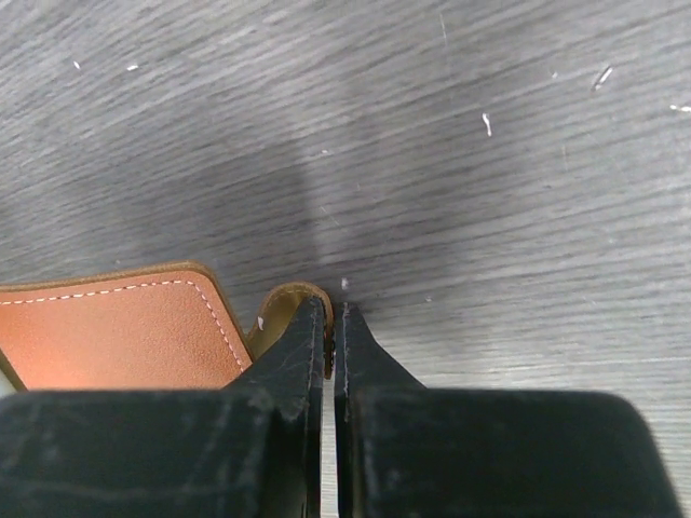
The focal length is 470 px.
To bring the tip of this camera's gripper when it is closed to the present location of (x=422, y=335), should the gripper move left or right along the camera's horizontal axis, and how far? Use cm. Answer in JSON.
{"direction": "right", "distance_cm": 2.8}

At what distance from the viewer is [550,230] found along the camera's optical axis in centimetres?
11.8

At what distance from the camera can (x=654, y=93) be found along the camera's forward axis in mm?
98

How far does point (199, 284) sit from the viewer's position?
0.122 metres

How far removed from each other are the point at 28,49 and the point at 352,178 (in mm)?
115

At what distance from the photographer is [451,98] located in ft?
0.368

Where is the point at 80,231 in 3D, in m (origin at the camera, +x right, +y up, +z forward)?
(-0.103, 0.011, 0.179)

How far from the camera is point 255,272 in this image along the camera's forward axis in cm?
15.8

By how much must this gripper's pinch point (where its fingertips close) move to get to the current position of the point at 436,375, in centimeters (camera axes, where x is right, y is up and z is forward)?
(3.4, -2.0, 0.1)

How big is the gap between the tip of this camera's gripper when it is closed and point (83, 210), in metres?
0.103

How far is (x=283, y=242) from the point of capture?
14.8 centimetres

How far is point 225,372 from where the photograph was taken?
0.429ft

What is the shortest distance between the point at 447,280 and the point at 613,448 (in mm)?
103

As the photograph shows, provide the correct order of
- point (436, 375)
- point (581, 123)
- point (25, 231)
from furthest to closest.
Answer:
point (25, 231)
point (436, 375)
point (581, 123)

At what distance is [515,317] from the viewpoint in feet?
0.433

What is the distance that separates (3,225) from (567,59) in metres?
0.215

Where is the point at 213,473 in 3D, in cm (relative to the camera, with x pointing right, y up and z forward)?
(-0.9, -1.4, 3.1)

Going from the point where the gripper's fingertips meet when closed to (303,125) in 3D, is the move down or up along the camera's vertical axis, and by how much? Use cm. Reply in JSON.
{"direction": "up", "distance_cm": 5.4}

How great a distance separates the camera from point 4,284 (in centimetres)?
21.4

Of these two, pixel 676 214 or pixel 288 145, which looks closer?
pixel 676 214

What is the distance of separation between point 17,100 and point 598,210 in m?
0.186

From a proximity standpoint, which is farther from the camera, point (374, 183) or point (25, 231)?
point (25, 231)

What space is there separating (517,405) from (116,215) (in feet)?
0.547

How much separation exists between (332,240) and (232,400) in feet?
0.354

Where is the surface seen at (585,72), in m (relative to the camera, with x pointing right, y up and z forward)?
(0.052, 0.040, 0.101)

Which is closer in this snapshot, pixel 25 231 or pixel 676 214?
pixel 676 214

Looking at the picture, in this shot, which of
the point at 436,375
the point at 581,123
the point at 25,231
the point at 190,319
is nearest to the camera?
the point at 581,123
